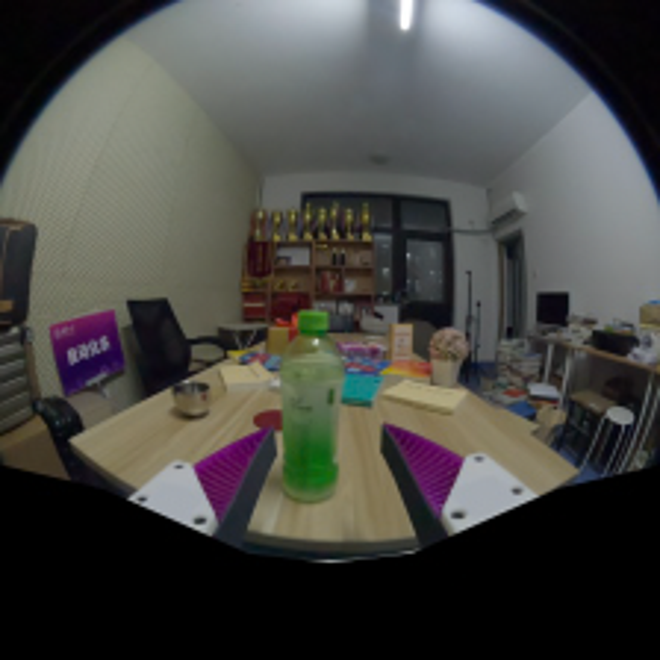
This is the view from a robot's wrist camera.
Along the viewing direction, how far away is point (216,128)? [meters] 1.92 m, roughly.
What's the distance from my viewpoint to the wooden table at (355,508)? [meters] 0.24 m.
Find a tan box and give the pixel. (422,393)
